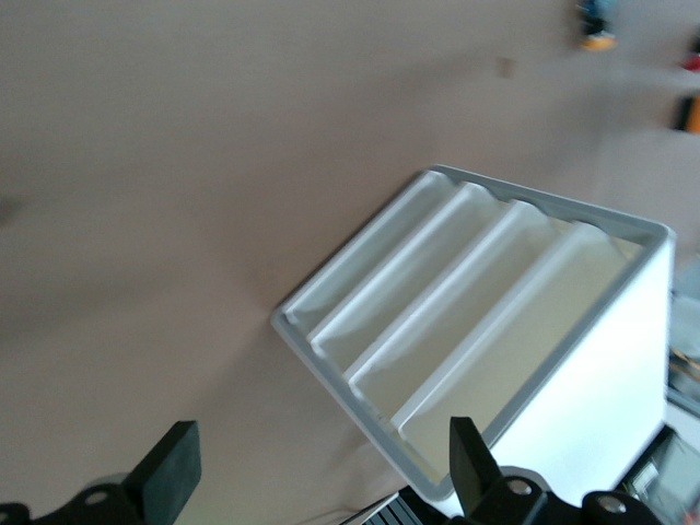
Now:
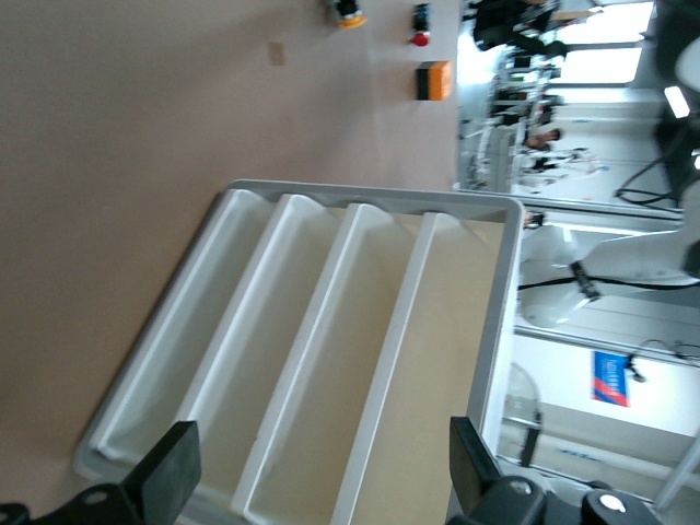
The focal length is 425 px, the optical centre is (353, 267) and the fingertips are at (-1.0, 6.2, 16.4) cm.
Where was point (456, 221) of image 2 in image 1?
[604, 235]
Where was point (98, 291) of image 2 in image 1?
[317, 215]
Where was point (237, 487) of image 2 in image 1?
[349, 367]
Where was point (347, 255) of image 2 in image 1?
[498, 240]
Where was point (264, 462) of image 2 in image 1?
[372, 358]
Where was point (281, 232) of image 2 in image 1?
[453, 210]
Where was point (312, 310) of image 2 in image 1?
[448, 269]
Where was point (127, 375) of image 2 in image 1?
[315, 277]
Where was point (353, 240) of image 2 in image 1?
[508, 230]
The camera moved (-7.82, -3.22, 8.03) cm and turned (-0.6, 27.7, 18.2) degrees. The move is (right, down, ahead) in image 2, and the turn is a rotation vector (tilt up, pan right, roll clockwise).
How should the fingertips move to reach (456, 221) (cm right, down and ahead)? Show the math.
In image 1: (604, 235)
Lens distortion: small
Corrected for the turn = (604, 235) rotated by (0.6, -27.7, -18.2) degrees = (358, 198)
Disparity in x = 358 − 456 = -98 px
Pixels from centre = 358 − 353 = 5 px
Depth = (focal length × move right − pixels from centre × move ahead) / disparity = (425 × (-7.82) − 5 × 8.03) / (-98) = (-3323.5 − 40.15) / (-98) = -3363.65 / (-98) = 34.3 cm
Right of the camera = (x − centre x) × depth / focal length = (456 − 353) × 34.3 / 425 = 8.3 cm
Down from the camera = (y − centre y) × depth / focal length = (221 − 267) × 34.3 / 425 = -3.7 cm
From the fingertips = (right, down, depth) − fingertips = (8.3, -3.7, 34.3) − (-1.0, 6.2, 16.4) = (9.3, -9.9, 17.9) cm
Between the fingers? no
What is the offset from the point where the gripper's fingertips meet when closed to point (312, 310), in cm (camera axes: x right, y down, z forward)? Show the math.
In image 1: (448, 269)
Lens distortion: small
Corrected for the turn = (448, 269) rotated by (0.6, -27.7, -18.2) degrees = (237, 268)
Disparity in x = 237 − 312 = -75 px
Pixels from centre = 237 − 353 = -116 px
Depth = (focal length × move right − pixels from centre × move ahead) / disparity = (425 × (-7.82) − (-116) × 8.03) / (-75) = (-3323.5 − (-931.48)) / (-75) = -2392.02 / (-75) = 31.9 cm
Right of the camera = (x − centre x) × depth / focal length = (312 − 353) × 31.9 / 425 = -3.1 cm
Down from the camera = (y − centre y) × depth / focal length = (310 − 267) × 31.9 / 425 = 3.2 cm
From the fingertips = (right, down, depth) − fingertips = (-3.1, 3.2, 31.9) − (-1.0, 6.2, 16.4) = (-2.1, -3.0, 15.5) cm
Between the fingers? no
